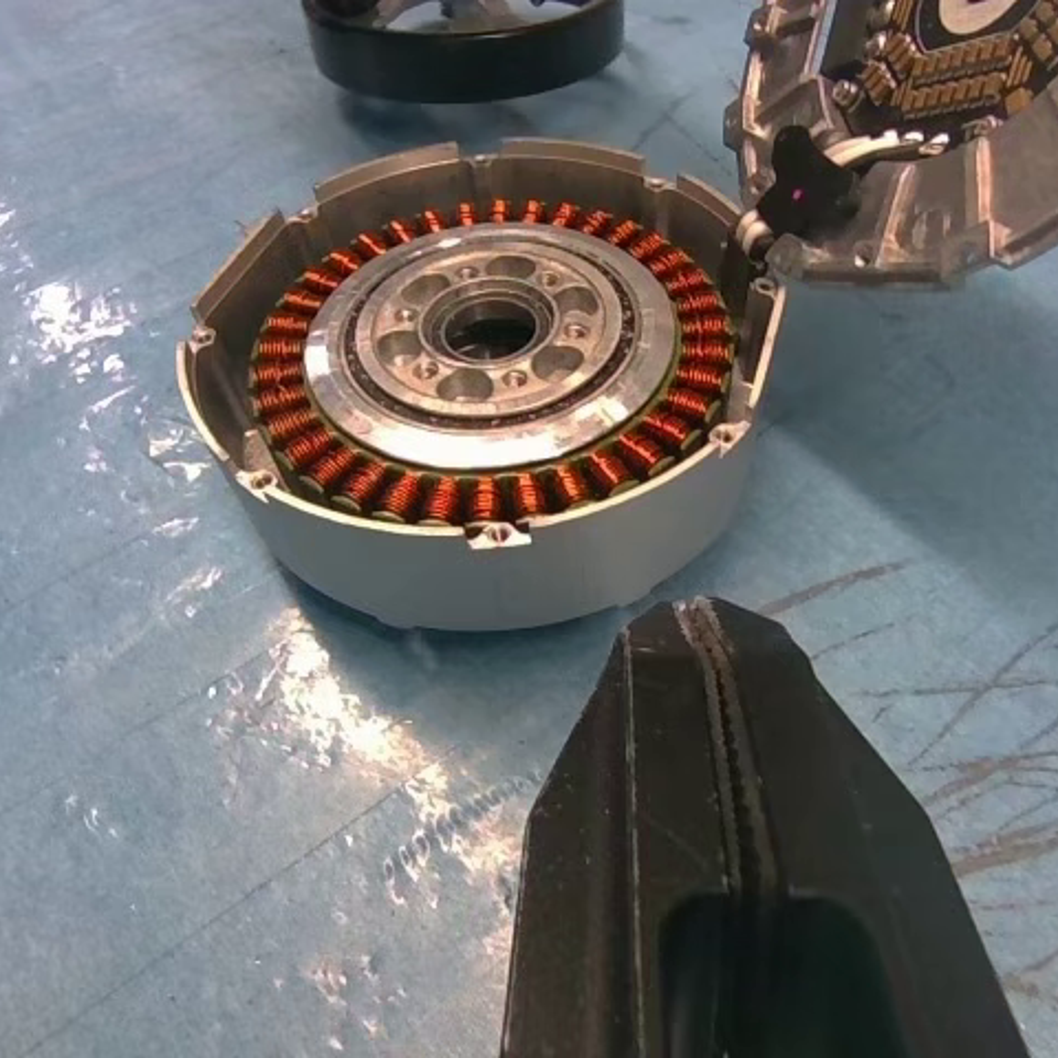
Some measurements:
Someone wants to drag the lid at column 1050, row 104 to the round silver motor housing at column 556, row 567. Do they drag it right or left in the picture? left
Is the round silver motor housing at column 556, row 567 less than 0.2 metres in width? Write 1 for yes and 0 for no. 1
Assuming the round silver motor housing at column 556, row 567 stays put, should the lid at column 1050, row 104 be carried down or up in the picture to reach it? down
